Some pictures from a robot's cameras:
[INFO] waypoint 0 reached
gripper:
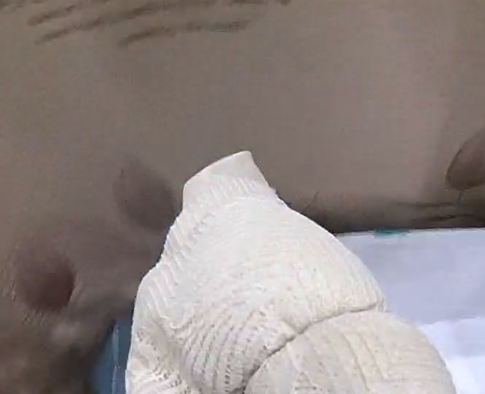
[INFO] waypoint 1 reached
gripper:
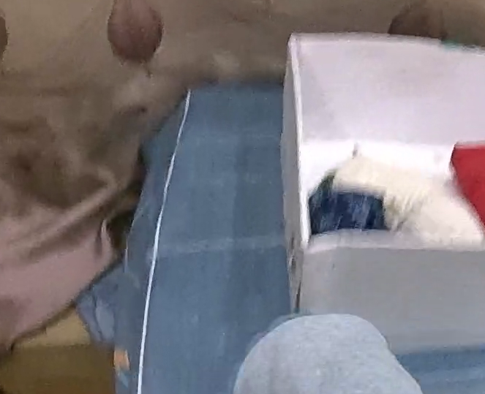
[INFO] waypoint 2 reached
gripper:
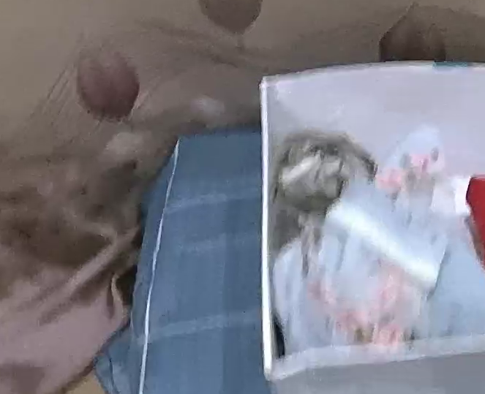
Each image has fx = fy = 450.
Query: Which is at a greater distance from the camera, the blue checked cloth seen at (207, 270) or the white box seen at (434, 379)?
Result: The blue checked cloth.
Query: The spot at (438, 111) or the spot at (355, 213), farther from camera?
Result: The spot at (438, 111).
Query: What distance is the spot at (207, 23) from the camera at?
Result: 382 mm.
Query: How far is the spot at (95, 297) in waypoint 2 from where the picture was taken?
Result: 613 mm.
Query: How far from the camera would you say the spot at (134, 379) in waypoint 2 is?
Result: 306 mm.
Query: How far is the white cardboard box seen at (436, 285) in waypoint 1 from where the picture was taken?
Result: 223 mm.
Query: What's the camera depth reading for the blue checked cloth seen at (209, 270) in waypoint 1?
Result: 343 mm.
